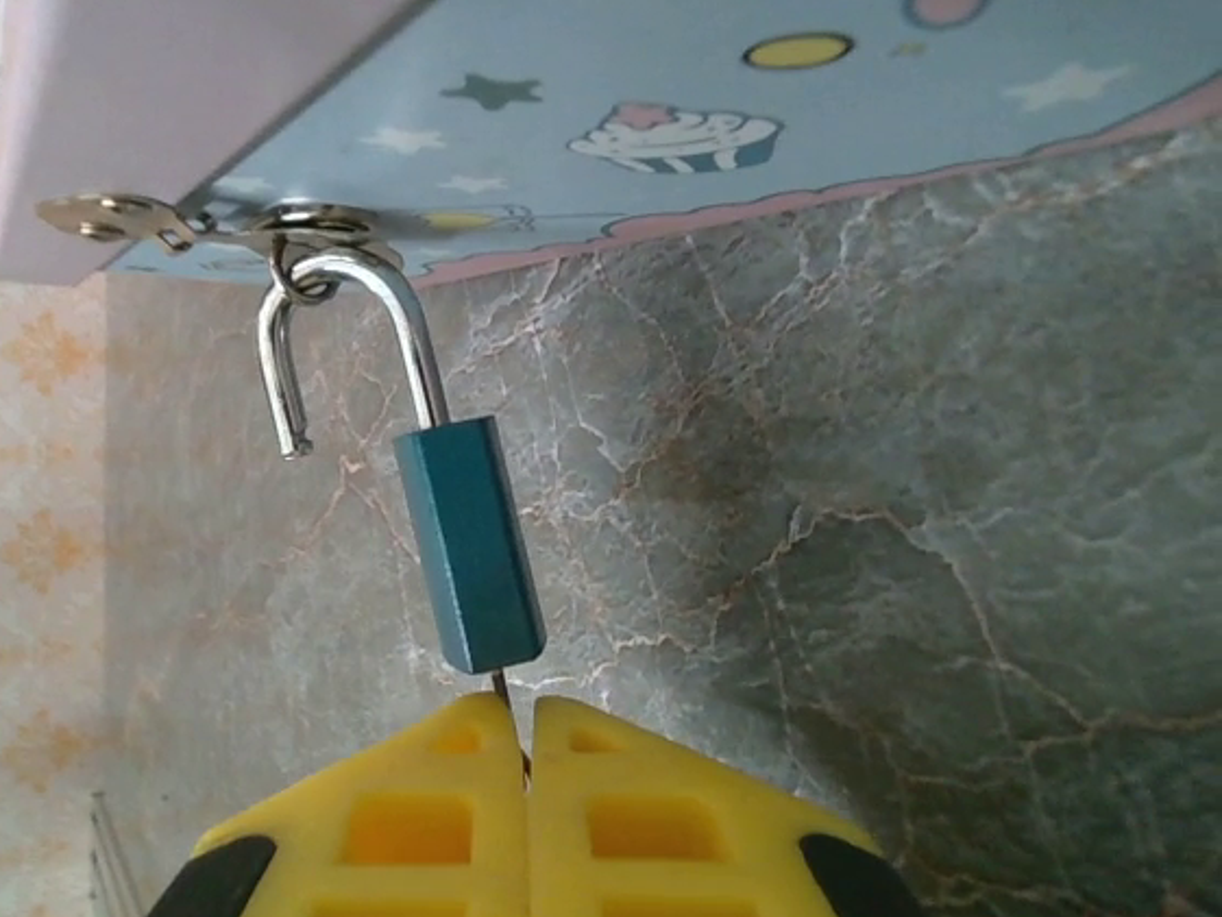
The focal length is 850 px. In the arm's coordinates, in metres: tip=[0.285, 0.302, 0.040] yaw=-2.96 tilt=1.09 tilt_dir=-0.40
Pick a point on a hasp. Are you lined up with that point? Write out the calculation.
Hasp: pixel (325, 221)
Going straight down, the gripper lands at: (703, 707)
Error right in the picture ≈ -0.012 m
Error up in the picture ≈ 0.058 m
Picture right, in the arm's axes = (cos(yaw), sin(yaw)) = (cos(-2.96), sin(-2.96)) = (-0.984, -0.181)
Picture up, in the arm's axes = (-sin(yaw), cos(yaw)) = (0.181, -0.984)
Move = error right × picture right + error up × picture up = -0.012 × (-0.984, -0.181) + 0.058 × (0.181, -0.984) = (0.022, -0.055) m
New position = tip + move = (0.285, 0.302) + (0.022, -0.055) = (0.307, 0.247) m
Length of the move = √(0.022² + (-0.055)²) = 0.059 m
Lined up (within 0.02 m)? 0.059 ≥ 0.02, so no
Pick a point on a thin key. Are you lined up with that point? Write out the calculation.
Thin key: pixel (504, 691)
Going straight down, the gripper lands at: (703, 707)
Error right in the picture ≈ 0.000 m
Error up in the picture ≈ 0.006 m
Picture right, in the arm's axes = (cos(yaw), sin(yaw)) = (cos(-2.96), sin(-2.96)) = (-0.984, -0.181)
Picture up, in the arm's axes = (-sin(yaw), cos(yaw)) = (0.181, -0.984)
Move = error right × picture right + error up × picture up = 0.000 × (-0.984, -0.181) + 0.006 × (0.181, -0.984) = (0.001, -0.006) m
New position = tip + move = (0.285, 0.302) + (0.001, -0.006) = (0.286, 0.296) m
Length of the move = √(0.001² + (-0.006)²) = 0.006 m
Lined up (within 0.02 m)? 0.006 < 0.02, so yes
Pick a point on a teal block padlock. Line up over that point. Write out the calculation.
Teal block padlock: pixel (471, 541)
Going straight down, the gripper lands at: (703, 707)
Error right in the picture ≈ 0.005 m (as if seen from straight overhead; perspective puts the point's pixel left of the landing spot)
Error up in the picture ≈ 0.023 m
Picture right, in the arm's axes = (cos(yaw), sin(yaw)) = (cos(-2.96), sin(-2.96)) = (-0.984, -0.181)
Picture up, in the arm's axes = (-sin(yaw), cos(yaw)) = (0.181, -0.984)
Move = error right × picture right + error up × picture up = 0.005 × (-0.984, -0.181) + 0.023 × (0.181, -0.984) = (-0.001, -0.024) m
New position = tip + move = (0.285, 0.302) + (-0.001, -0.024) = (0.284, 0.278) m
Length of the move = √((-0.001)² + (-0.024)²) = 0.024 m
Already lined up (within 0.02 m)? 0.024 ≥ 0.02, so no
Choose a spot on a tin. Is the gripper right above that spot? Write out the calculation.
Tin: pixel (700, 35)
Going straight down, the gripper lands at: (703, 707)
Error right in the picture ≈ 0.043 m
Error up in the picture ≈ 0.057 m
Picture right, in the arm's axes = (cos(yaw), sin(yaw)) = (cos(-2.96), sin(-2.96)) = (-0.984, -0.181)
Picture up, in the arm's axes = (-sin(yaw), cos(yaw)) = (0.181, -0.984)
Move = error right × picture right + error up × picture up = 0.043 × (-0.984, -0.181) + 0.057 × (0.181, -0.984) = (-0.032, -0.064) m
New position = tip + move = (0.285, 0.302) + (-0.032, -0.064) = (0.253, 0.238) m
Length of the move = √((-0.032)² + (-0.064)²) = 0.072 m
Lined up (within 0.02 m)? 0.072 ≥ 0.02, so no
